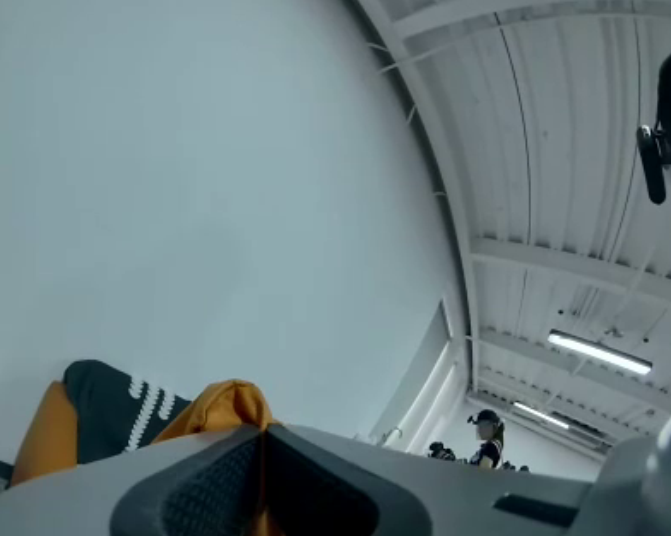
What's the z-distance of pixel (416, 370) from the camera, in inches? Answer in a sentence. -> Measured from the camera, pixel (416, 370) is 105.3 inches away.
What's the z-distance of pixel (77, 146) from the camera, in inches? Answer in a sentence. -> Measured from the camera, pixel (77, 146) is 18.0 inches away.
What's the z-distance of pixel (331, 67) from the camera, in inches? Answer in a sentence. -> Measured from the camera, pixel (331, 67) is 45.4 inches away.
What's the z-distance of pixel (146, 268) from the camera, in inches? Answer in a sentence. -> Measured from the camera, pixel (146, 268) is 25.5 inches away.
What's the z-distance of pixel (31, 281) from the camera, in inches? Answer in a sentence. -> Measured from the camera, pixel (31, 281) is 15.3 inches away.
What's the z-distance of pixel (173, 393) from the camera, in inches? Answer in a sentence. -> Measured from the camera, pixel (173, 393) is 29.2 inches away.
